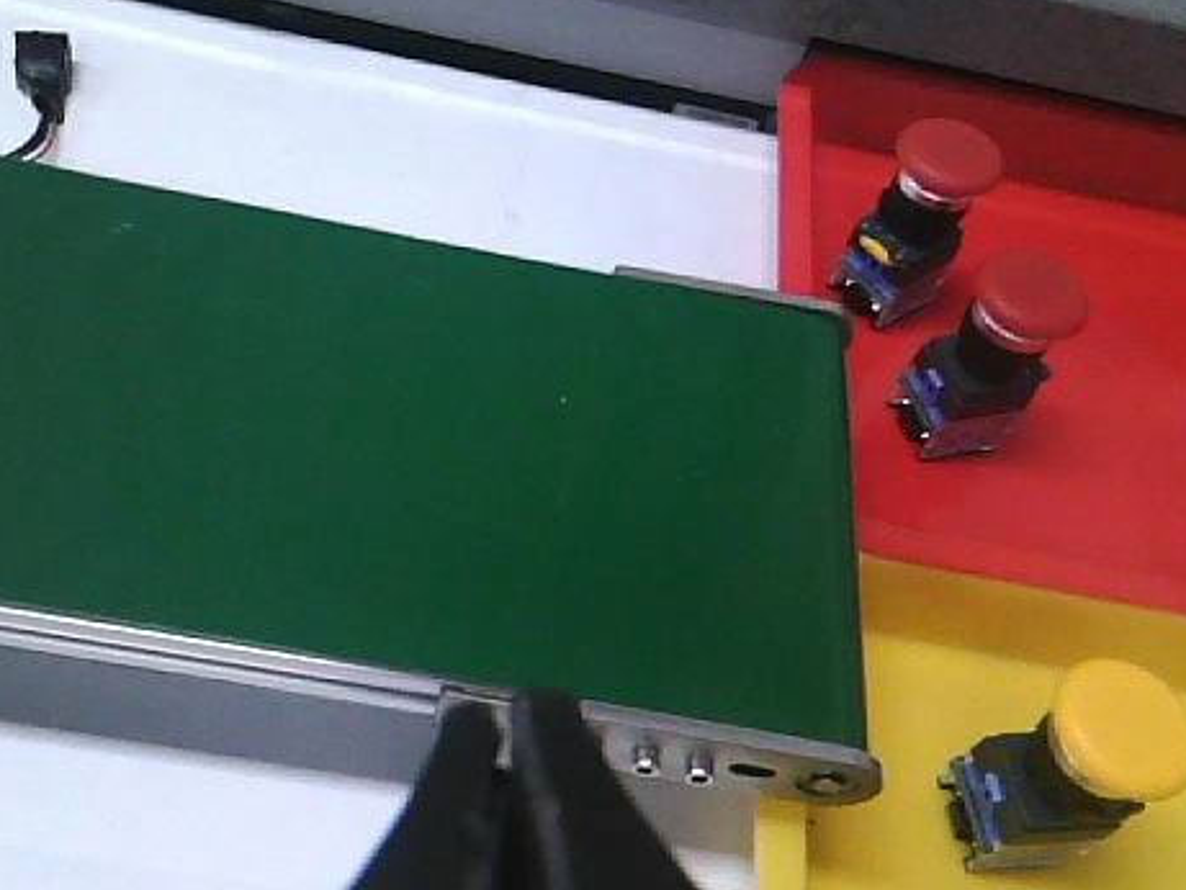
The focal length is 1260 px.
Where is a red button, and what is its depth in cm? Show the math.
Pixel: (950, 158)
Endpoints: (900, 134), (997, 182)
Apparent size = √((997 − 900)² + (182 − 134)²) = 108 px
Physical size ≈ 3.7 cm
Depth = focal length × physical size / apparent size = 1260 × 3.7 / 108 = 43.2 cm
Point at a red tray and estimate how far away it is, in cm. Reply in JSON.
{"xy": [1166, 474], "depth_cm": 47.8}
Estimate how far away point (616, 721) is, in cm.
31.4
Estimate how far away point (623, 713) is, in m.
0.315
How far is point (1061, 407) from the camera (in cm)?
49.1
